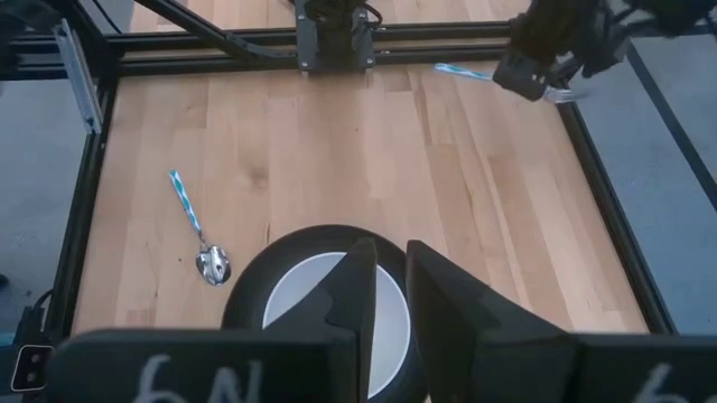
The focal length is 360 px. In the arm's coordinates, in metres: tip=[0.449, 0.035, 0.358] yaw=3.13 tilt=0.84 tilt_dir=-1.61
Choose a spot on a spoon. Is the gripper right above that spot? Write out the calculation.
Spoon: at (213, 261)
Where the gripper would land: (357, 357)
Offset right in the image ≈ -0.186 m
Offset up in the image ≈ 0.111 m
Image right, in the arm's axes = (cos(yaw), sin(yaw)) = (cos(3.13), sin(3.13)) = (-1.000, 0.012)
Image up, in the arm's axes = (-sin(yaw), cos(yaw)) = (-0.012, -1.000)
Move = offset right · image right + offset up · image up = -0.186 · (-1.000, 0.012) + 0.111 · (-0.012, -1.000) = (0.185, -0.113) m
Goal = tip + move = (0.449, 0.035) + (0.185, -0.113) = (0.634, -0.078) m
Length of the move = √(0.185² + (-0.113)²) = 0.217 m
Lined up (within 0.02 m)? 0.217 ≥ 0.02, so no
